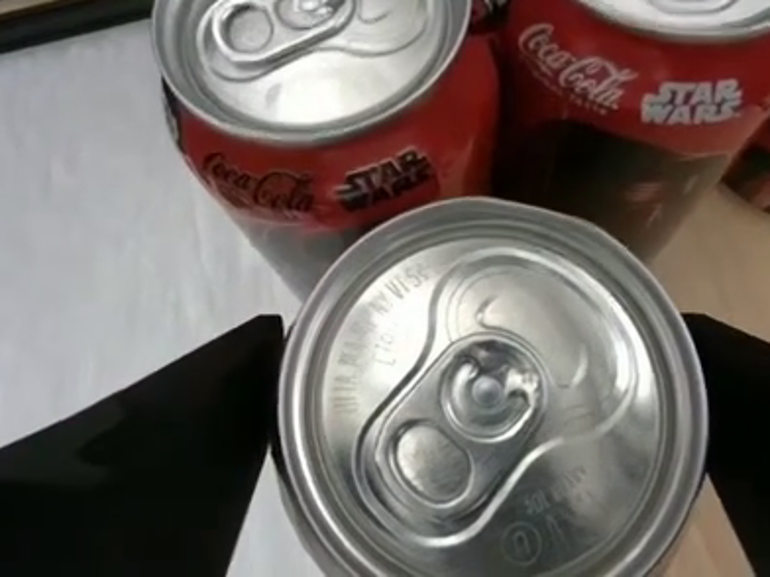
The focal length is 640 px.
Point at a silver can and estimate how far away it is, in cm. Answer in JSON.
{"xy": [495, 411], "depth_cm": 8.0}
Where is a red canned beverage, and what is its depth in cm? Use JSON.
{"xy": [330, 77], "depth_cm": 10.0}
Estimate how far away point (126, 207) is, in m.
0.404
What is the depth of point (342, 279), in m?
0.087
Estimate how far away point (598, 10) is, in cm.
10.5
